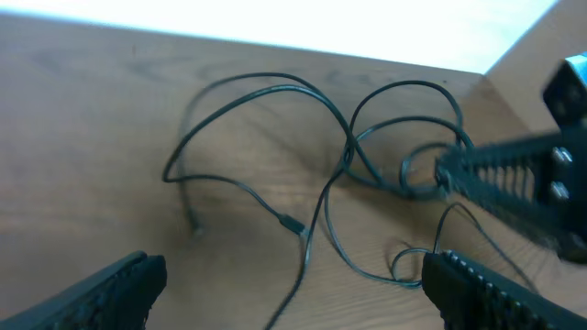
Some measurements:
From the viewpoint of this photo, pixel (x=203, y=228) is 33.2 centimetres away.
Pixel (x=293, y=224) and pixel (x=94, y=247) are 21.1 centimetres apart.
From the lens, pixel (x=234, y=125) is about 42.9 centimetres away.
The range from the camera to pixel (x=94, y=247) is 28.4 centimetres.
